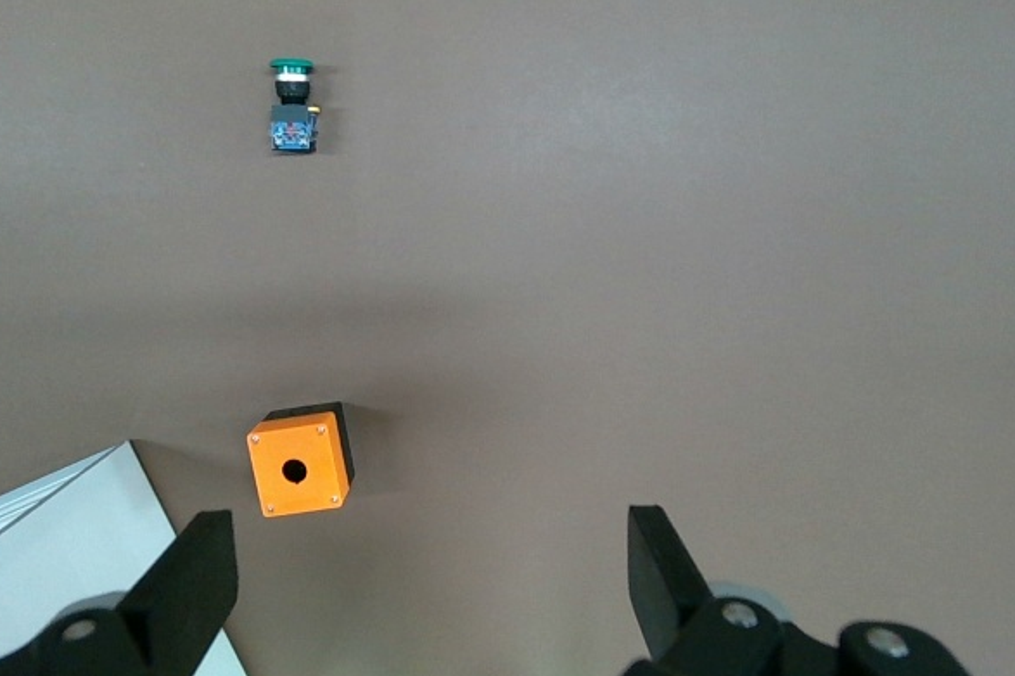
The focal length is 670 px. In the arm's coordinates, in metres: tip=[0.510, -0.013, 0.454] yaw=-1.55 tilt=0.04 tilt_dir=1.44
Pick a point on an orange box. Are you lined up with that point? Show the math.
Orange box: pixel (301, 455)
Spot straight below the gripper: (479, 285)
Error right in the picture ≈ -0.154 m
Error up in the picture ≈ -0.140 m
Picture right, in the arm's axes = (cos(yaw), sin(yaw)) = (cos(-1.55), sin(-1.55)) = (0.021, -1.000)
Picture up, in the arm's axes = (-sin(yaw), cos(yaw)) = (1.000, 0.021)
Move = error right × picture right + error up × picture up = -0.154 × (0.021, -1.000) + (-0.140) × (1.000, 0.021) = (-0.143, 0.151) m
Target = tip + move = (0.510, -0.013) + (-0.143, 0.151) = (0.367, 0.138) m
Distance to move = √((-0.143)² + 0.151²) = 0.208 m
Lined up (within 0.02 m)? 0.208 ≥ 0.02, so no
